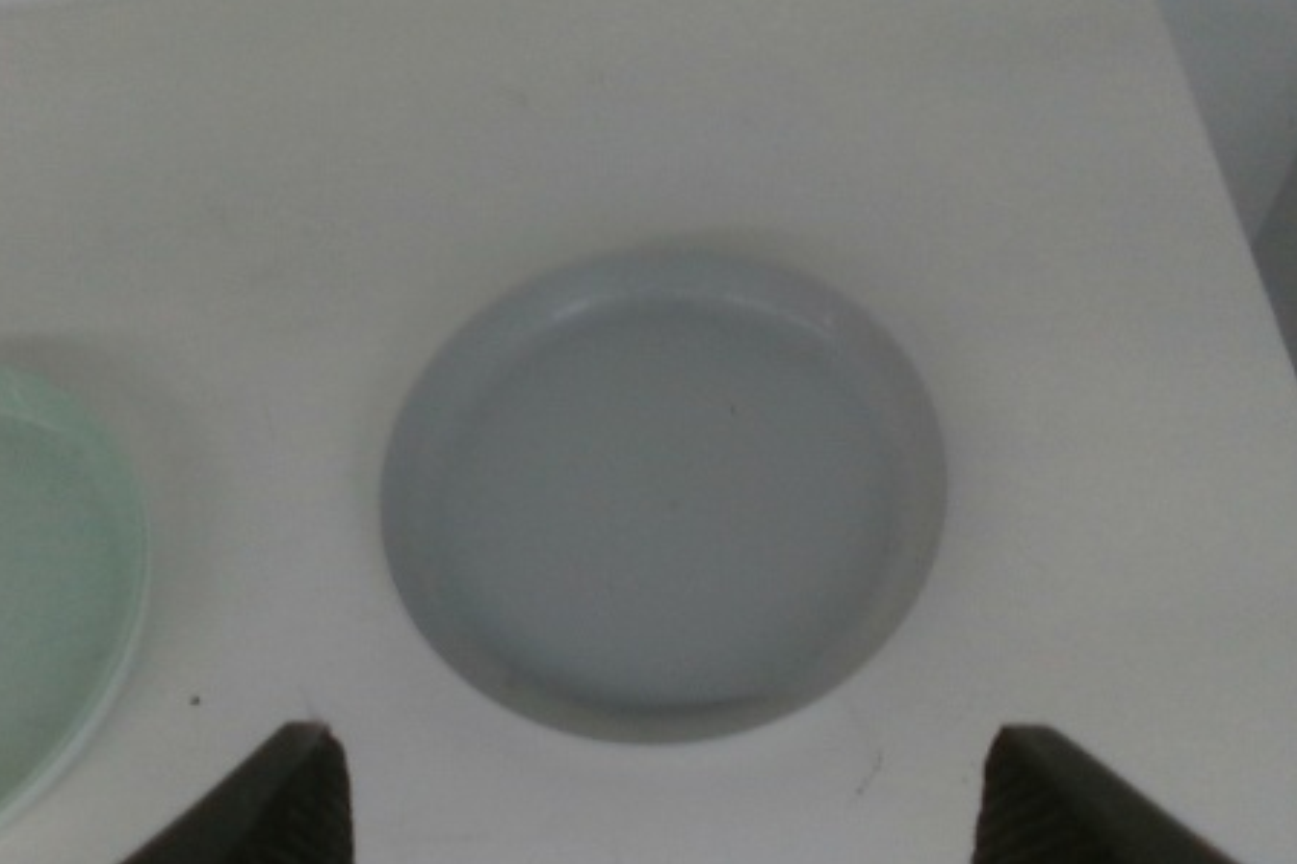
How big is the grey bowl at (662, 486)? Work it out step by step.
Real size ≈ 18.4 cm
Opposite edges: (382, 494), (946, 494)
Size in pixels = 946 - 382 = 564 px
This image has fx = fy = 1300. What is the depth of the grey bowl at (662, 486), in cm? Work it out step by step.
Depth = focal length · real size / size in pixels = 1300 · 18.4 / 564 = 42.4 cm
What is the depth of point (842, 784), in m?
0.384
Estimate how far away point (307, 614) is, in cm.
43.5
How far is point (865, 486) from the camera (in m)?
0.430
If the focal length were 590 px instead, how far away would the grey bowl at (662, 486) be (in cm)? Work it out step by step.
Depth = focal length · real size / size in pixels = 590 · 18.4 / 564 = 19.2 cm
